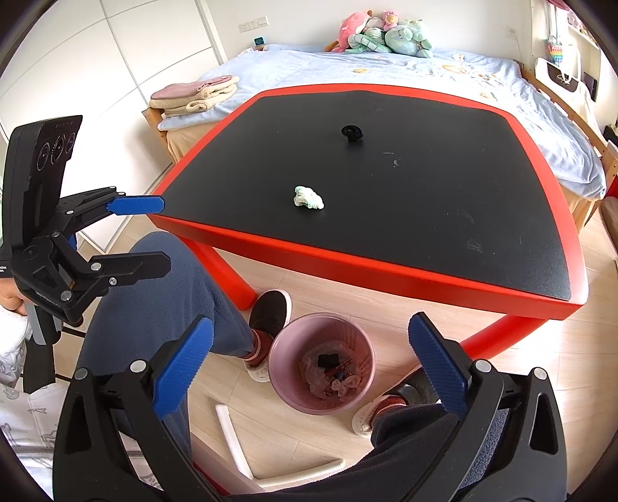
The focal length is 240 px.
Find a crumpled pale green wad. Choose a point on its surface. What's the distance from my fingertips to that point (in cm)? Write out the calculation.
Where the fingertips would meet: at (310, 315), depth: about 12.9 cm
Crumpled pale green wad: at (308, 198), depth: about 25.9 cm
Forward = object depth - fingertip depth = 25.9 - 12.9 = 13.0 cm
Right of the fingertips: about -0.1 cm
Down from the fingertips: about -9.4 cm
Distance = sqrt(forward^2 + right^2 + down^2) = sqrt(13.0^2 + (-0.1)^2 + (-9.4)^2) = 16.0 cm
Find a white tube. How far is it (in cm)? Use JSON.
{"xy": [232, 436], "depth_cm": 48.5}
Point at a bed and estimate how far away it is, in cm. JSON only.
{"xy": [386, 73], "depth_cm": 70.2}
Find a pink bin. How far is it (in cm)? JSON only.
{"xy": [288, 348], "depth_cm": 49.7}
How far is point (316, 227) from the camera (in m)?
0.254
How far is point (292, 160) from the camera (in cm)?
33.5
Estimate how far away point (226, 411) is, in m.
0.540
